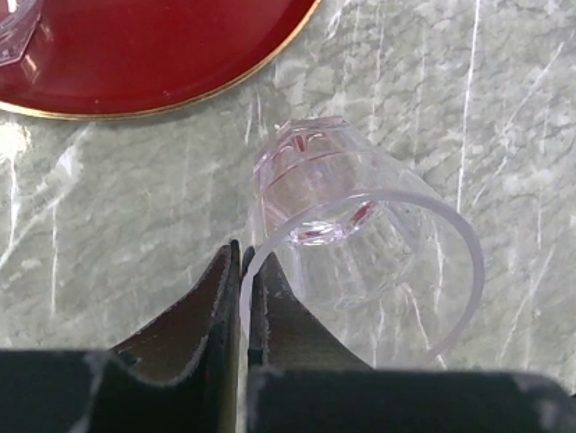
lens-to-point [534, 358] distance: 41.4cm
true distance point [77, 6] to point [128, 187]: 9.9cm
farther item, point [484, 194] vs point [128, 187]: point [484, 194]
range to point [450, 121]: 37.7cm
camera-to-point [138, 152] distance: 29.8cm
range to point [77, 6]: 27.9cm
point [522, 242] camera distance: 40.5cm
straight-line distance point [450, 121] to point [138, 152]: 21.2cm
